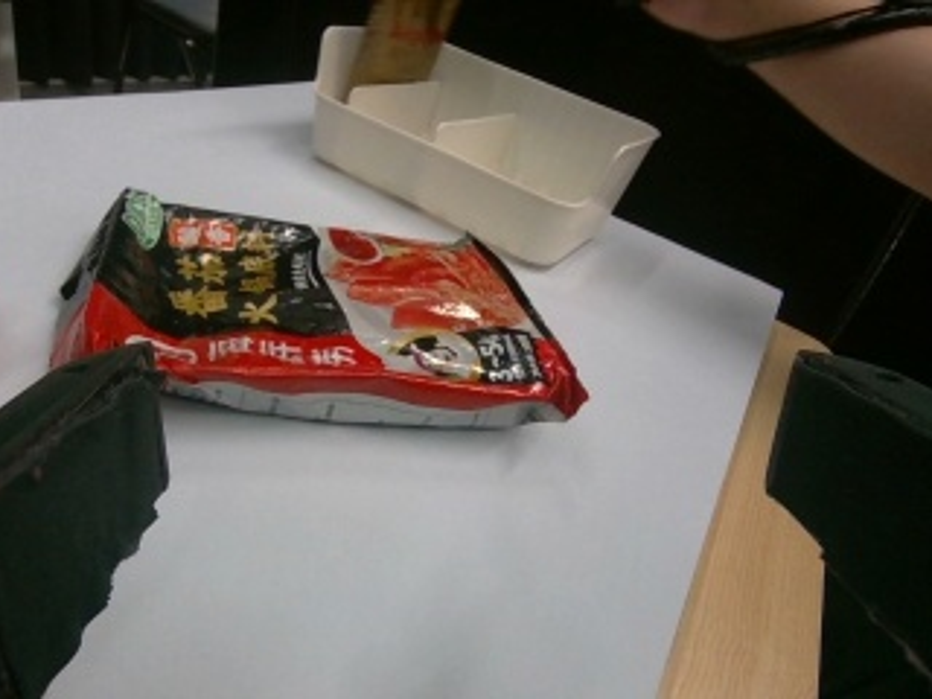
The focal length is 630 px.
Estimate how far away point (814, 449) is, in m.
0.081
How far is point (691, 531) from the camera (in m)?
0.260
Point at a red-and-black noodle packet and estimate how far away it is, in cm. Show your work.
Pixel: (316, 313)
Endpoints: (68, 281), (566, 356)
Size in the image = √((566 - 68)² + (356 - 281)²) = 504 px
Actual size ≈ 21.3 cm
Distance = focal length × actual size / size in the image = 630 × 21.3 / 504 = 26.6 cm
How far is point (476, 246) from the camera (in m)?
0.344
